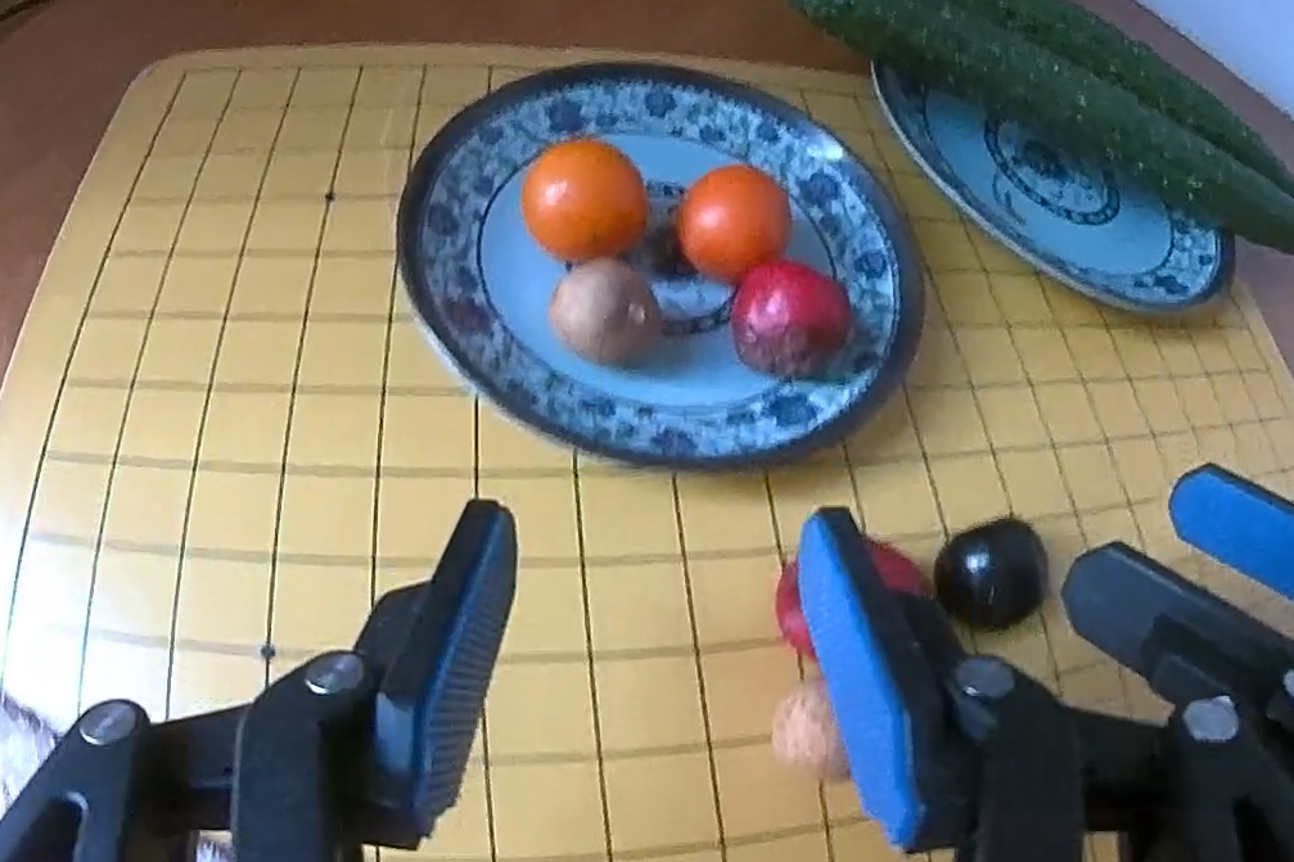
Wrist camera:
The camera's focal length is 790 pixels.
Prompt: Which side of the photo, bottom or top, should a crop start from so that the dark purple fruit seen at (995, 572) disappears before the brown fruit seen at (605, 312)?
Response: bottom

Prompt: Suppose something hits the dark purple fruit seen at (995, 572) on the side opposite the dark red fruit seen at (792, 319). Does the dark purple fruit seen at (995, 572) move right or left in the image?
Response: left

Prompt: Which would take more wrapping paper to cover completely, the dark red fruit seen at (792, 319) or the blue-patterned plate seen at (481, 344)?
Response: the blue-patterned plate

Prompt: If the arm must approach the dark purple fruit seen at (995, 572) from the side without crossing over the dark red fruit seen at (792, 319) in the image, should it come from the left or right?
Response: right

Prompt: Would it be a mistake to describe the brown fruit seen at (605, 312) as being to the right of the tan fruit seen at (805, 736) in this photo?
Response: yes

